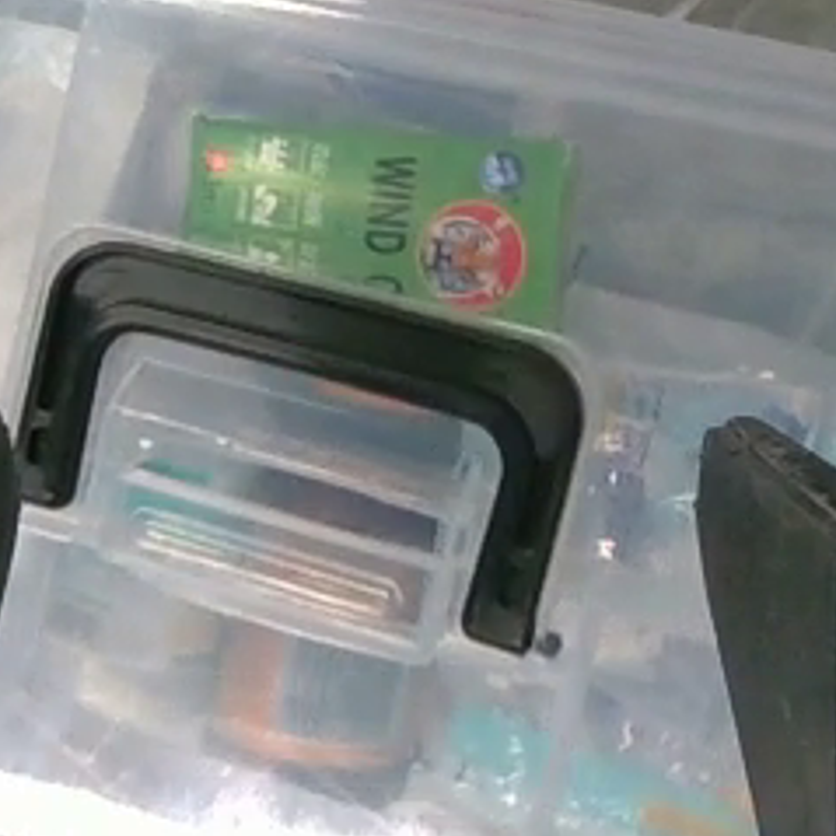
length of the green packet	54 mm
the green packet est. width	22 mm
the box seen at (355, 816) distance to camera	192 mm
